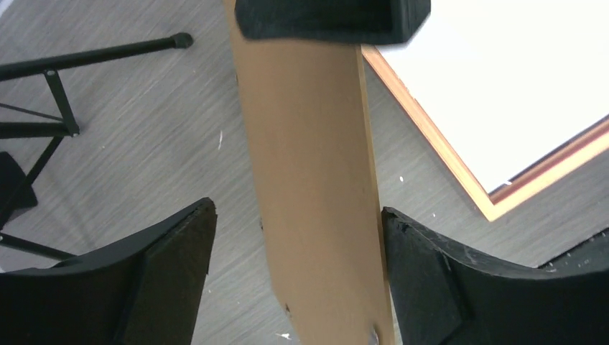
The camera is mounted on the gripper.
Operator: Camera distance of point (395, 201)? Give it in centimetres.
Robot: 39.6 cm.
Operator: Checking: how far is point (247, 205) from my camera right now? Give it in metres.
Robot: 0.424 m.
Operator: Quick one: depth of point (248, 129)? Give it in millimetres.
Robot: 383 mm.
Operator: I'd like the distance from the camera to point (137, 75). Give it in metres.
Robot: 0.416 m.
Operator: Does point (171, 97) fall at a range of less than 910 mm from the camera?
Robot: Yep.
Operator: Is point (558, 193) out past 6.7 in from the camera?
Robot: Yep.
